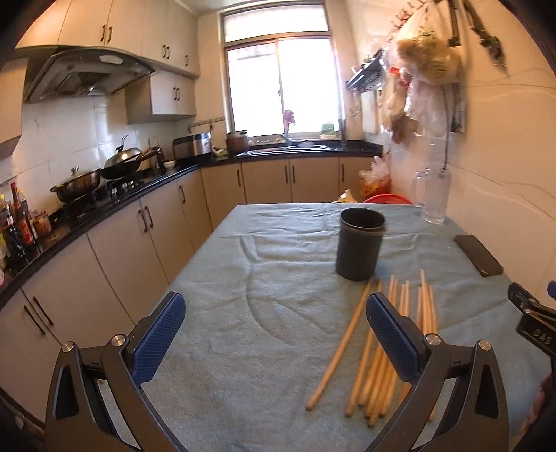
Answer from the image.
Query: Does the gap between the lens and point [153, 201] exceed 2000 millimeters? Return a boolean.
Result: False
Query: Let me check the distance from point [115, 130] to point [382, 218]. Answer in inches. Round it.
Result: ~71 inches
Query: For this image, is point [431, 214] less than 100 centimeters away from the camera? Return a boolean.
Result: True
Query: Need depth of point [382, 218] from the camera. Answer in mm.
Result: ~320 millimeters
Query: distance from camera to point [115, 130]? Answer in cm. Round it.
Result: ~115 centimeters
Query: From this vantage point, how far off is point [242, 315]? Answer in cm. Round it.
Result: ~29 centimeters
